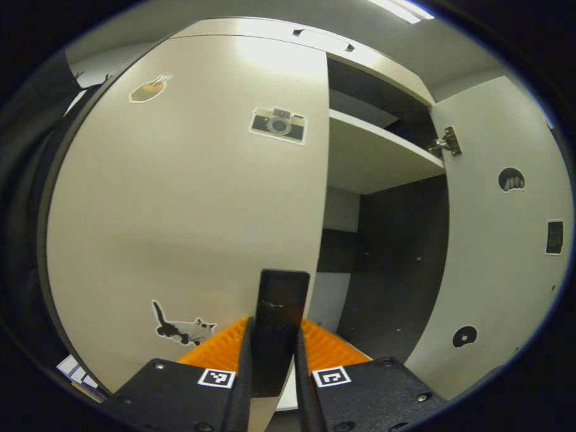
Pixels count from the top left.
So how much further back is the spot at (374, 158) than point (148, 198), then? -> 16.6 cm.
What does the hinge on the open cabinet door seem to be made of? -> It seems to be made of metal.
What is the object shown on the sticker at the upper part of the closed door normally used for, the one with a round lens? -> Taking photographs
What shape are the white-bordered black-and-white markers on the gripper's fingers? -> Roughly square
